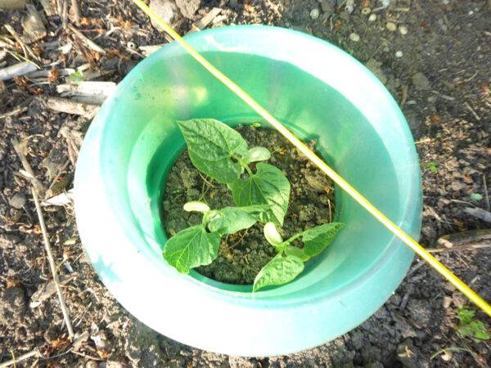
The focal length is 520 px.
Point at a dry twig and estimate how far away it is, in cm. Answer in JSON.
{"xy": [46, 240], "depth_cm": 43.7}
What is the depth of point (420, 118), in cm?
45.1
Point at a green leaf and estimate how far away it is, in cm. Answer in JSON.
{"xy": [213, 148], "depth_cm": 35.8}
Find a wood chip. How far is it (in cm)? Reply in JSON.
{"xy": [88, 91], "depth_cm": 46.2}
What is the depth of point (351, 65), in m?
0.352
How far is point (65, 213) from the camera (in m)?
0.448
